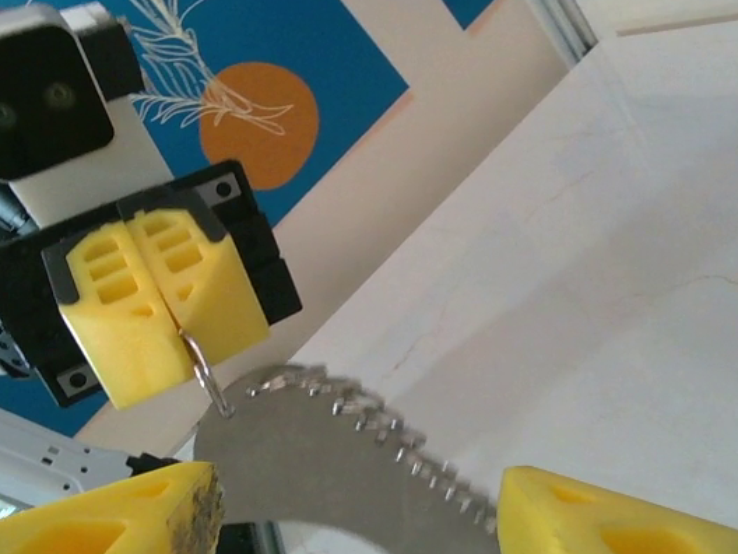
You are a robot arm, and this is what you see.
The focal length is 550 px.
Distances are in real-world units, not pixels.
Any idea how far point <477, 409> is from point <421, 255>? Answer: around 28.0 cm
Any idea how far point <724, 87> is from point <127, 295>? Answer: around 58.5 cm
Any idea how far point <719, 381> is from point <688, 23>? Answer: around 50.4 cm
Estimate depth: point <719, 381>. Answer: around 34.7 cm
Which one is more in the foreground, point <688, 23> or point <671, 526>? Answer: point <671, 526>
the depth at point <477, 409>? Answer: around 46.7 cm
